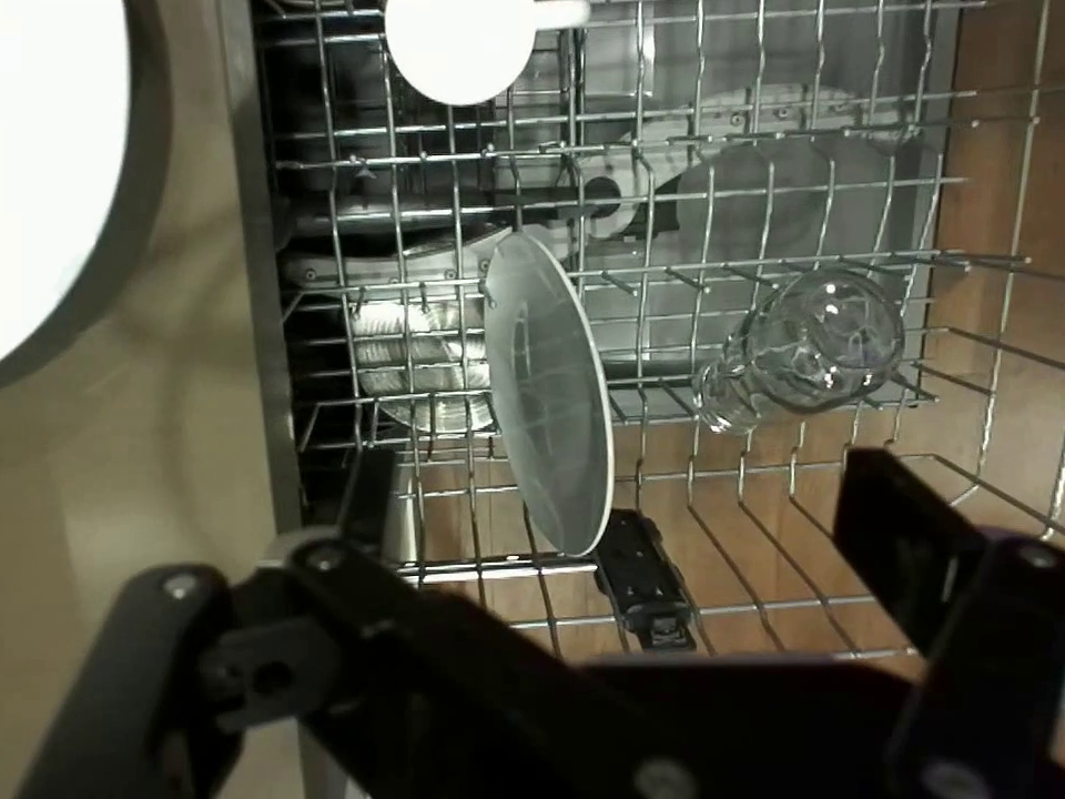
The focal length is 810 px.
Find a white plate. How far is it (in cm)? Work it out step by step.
Pixel: (541, 356)
Edges: (515, 233), (583, 554)
Size in pixels = √((583 - 515)² + (554 - 233)²) = 328 px
Physical size ≈ 19.4 cm
Distance = focal length · physical size / size in pixels = 810 · 19.4 / 328 = 47.9 cm
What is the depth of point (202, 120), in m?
0.24
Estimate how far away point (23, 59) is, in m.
0.20
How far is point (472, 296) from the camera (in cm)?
59.2
